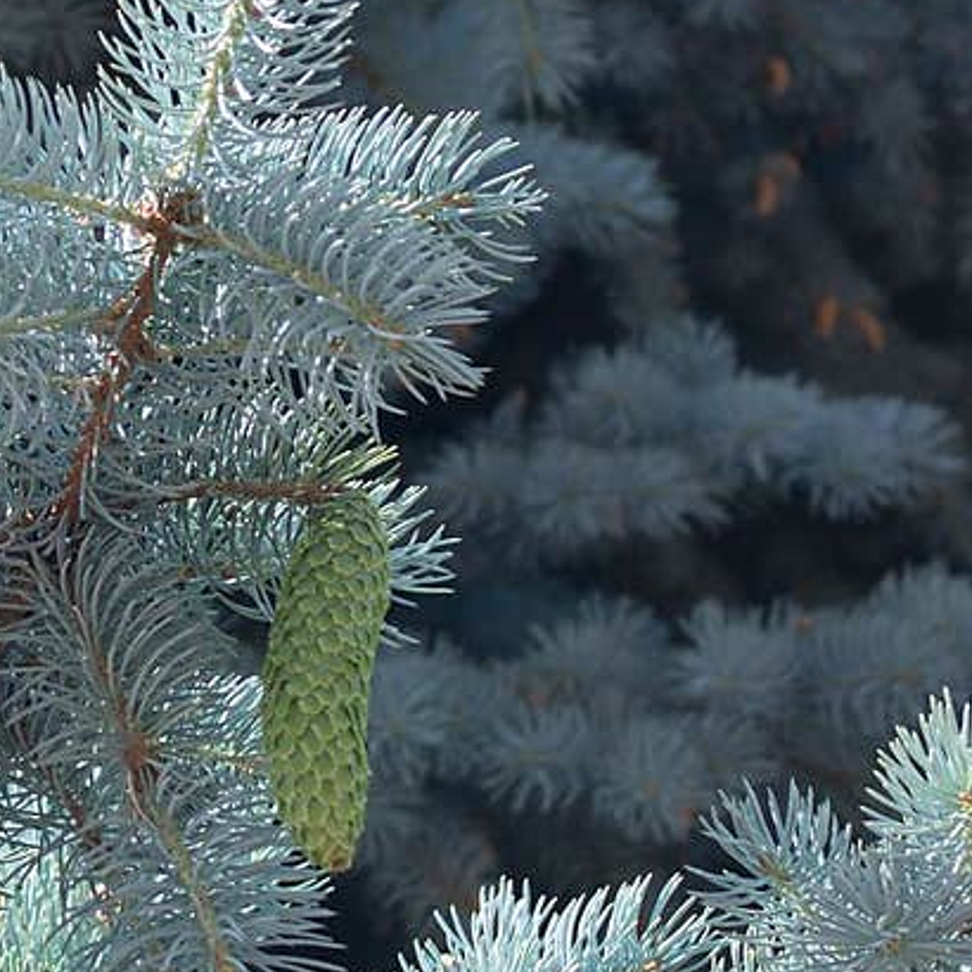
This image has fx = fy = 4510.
- How far from the camera would you say the green pine cone at (325, 676) is? Answer in centimetres. Number only.
= 97.8
- What's the depth of the surface at (176, 835) in this frame? Answer in centimetres. Number only.
= 100.9
- Is the surface at (224, 84) more than 50 cm from where the picture was taken?
= Yes.
- Need depth of the surface at (48, 276) from the camera. Answer in centimetres. Number only.
= 94.6
- What's the spatial distance between the surface at (176, 835) and the green pine cone at (325, 676)? Answer in centimetres. Number only.
= 5.6
- what is distance of the surface at (226, 205) to the camera
Answer in centimetres. Number only.
= 93.0
- So how far is the surface at (224, 84) from the surface at (48, 276)? Answer in centimetres. Number only.
= 5.5
